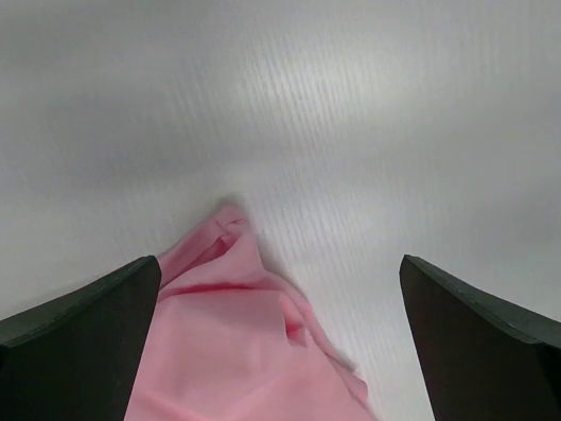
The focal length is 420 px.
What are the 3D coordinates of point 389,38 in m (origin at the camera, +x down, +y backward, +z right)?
(-0.090, -0.219, 0.057)

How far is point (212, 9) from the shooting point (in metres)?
0.20

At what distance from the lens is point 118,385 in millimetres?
114

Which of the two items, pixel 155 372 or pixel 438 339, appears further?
pixel 155 372

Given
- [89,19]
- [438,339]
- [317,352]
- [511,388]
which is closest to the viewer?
[511,388]

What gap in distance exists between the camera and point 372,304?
268 mm

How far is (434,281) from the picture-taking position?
0.12 m

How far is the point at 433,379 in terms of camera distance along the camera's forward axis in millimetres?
119

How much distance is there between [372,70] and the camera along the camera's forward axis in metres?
0.22

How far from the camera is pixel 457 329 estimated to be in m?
0.10

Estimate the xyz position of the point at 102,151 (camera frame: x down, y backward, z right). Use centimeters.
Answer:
(-3.1, -21.5, -9.2)

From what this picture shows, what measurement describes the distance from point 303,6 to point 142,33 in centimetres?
8.0

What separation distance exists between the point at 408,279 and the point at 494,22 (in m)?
0.17

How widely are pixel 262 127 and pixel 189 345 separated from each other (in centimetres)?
13.0

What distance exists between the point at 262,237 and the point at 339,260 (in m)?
0.05

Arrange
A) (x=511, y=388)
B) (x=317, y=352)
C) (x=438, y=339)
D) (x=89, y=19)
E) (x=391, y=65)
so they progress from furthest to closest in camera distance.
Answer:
1. (x=317, y=352)
2. (x=391, y=65)
3. (x=89, y=19)
4. (x=438, y=339)
5. (x=511, y=388)

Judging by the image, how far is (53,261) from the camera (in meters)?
0.23

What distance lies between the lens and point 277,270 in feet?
0.82

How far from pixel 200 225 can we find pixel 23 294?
10.7cm

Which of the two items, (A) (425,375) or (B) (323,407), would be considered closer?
(A) (425,375)

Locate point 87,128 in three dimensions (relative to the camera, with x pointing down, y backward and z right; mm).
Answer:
(-41, -211, -98)

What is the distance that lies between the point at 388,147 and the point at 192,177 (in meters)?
0.11

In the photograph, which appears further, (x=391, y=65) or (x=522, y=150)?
(x=522, y=150)
